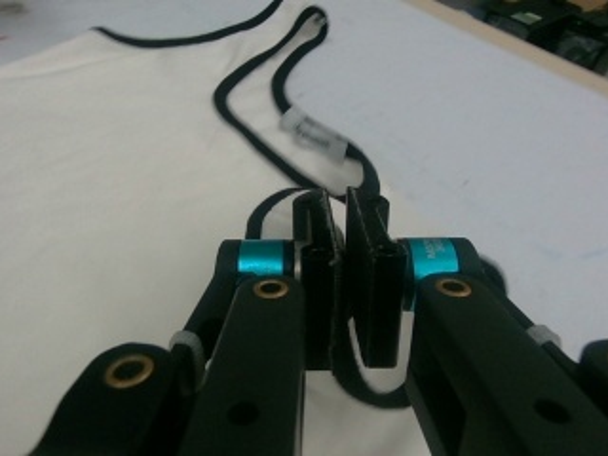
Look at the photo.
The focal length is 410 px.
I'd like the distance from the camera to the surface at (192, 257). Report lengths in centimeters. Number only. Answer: 18.1
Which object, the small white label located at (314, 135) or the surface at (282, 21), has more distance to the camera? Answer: surface at (282, 21)
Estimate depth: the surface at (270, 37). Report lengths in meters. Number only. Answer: 0.341
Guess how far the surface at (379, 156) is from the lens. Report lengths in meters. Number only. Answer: 0.244
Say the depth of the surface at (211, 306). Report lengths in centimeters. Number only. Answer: 8.0
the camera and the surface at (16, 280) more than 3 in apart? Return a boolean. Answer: True
